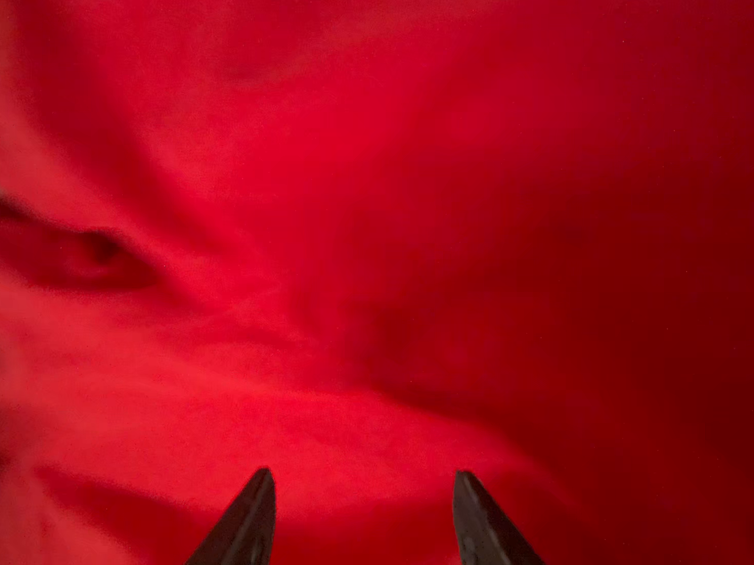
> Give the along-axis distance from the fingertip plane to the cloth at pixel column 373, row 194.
0.052 m.
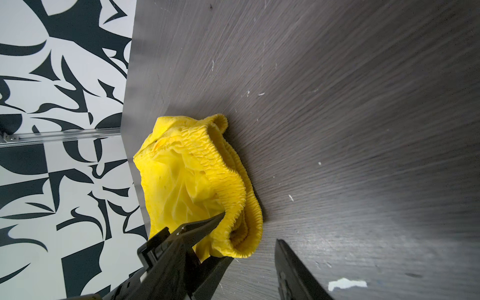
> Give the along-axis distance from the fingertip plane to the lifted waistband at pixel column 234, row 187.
0.087 m.
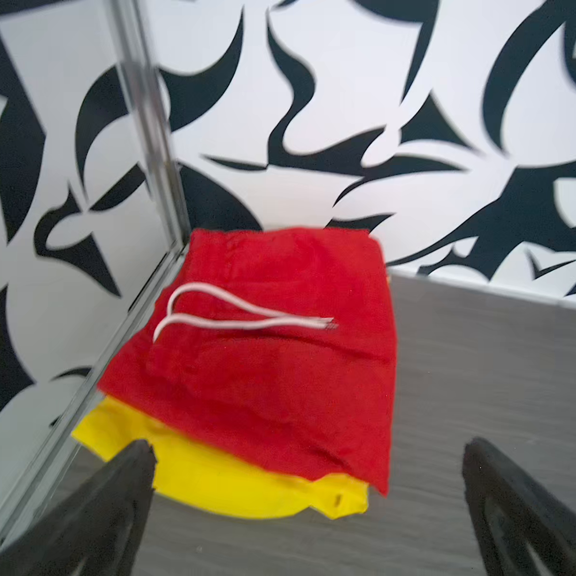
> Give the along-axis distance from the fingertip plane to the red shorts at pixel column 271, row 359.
0.208 m.
